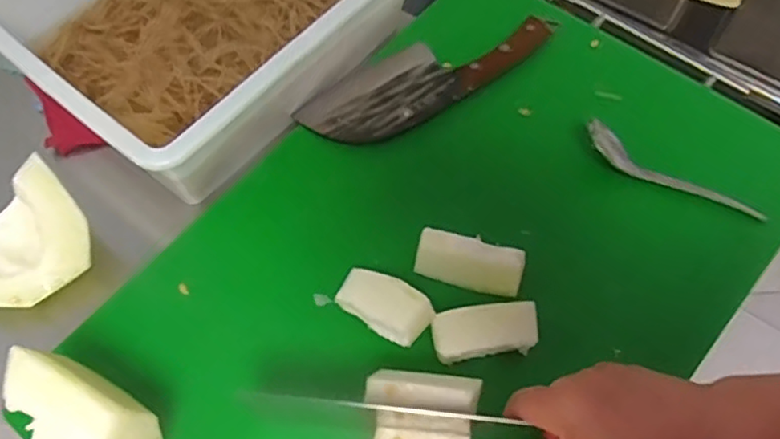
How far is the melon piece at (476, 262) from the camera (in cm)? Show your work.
Opposite edges: (417, 249), (522, 277)
Physical size across the view ≈ 9.1 cm
Size in the image = √((522 - 417)² + (277 - 249)²) = 109 px
Focal length ≈ 630 px
Distance = focal length · physical size / size in the image = 630 · 9.1 / 109 = 52.6 cm
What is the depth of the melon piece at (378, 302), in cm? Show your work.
Opposite edges: (346, 276), (428, 326)
Physical size across the view ≈ 7.6 cm
Size in the image = √((428 - 346)² + (326 - 276)²) = 96 px
Distance = focal length · physical size / size in the image = 630 · 7.6 / 96 = 49.9 cm
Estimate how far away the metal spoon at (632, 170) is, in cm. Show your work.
Opposite edges: (588, 122), (763, 222)
Physical size across the view ≈ 17.7 cm
Size in the image = √((763 - 588)² + (222 - 122)²) = 202 px
Distance = focal length · physical size / size in the image = 630 · 17.7 / 202 = 55.2 cm
